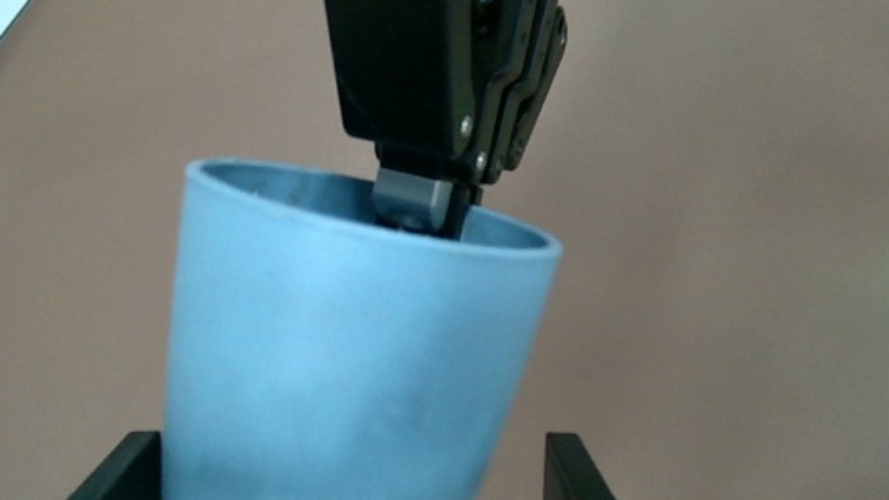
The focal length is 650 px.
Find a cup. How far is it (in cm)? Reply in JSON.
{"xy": [347, 362], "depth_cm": 12.4}
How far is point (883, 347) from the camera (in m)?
0.590
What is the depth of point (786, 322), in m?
0.594
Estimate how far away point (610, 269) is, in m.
0.602
